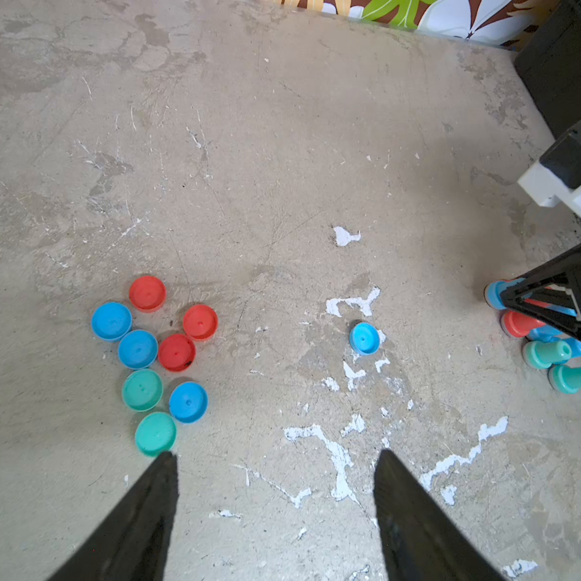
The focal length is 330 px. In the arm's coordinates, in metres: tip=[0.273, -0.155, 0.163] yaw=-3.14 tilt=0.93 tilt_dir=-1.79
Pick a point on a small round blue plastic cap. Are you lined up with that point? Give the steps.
Small round blue plastic cap: at (188, 398)
Spot straight below the gripper: (219, 455)
Gap right in the picture ≈ -0.025 m
Gap up in the picture ≈ 0.035 m
Picture right, in the arm's axes = (cos(yaw), sin(yaw)) = (cos(-3.14), sin(-3.14)) = (-1.000, -0.002)
Picture up, in the arm's axes = (-sin(yaw), cos(yaw)) = (0.002, -1.000)
Move = gap right × picture right + gap up × picture up = -0.025 × (-1.000, -0.002) + 0.035 × (0.002, -1.000) = (0.025, -0.035) m
New position = tip + move = (0.273, -0.155) + (0.025, -0.035) = (0.298, -0.190) m
Length of the move = √(0.025² + (-0.035)²) = 0.043 m
Lined up (within 0.02 m)? 0.043 ≥ 0.02, so no
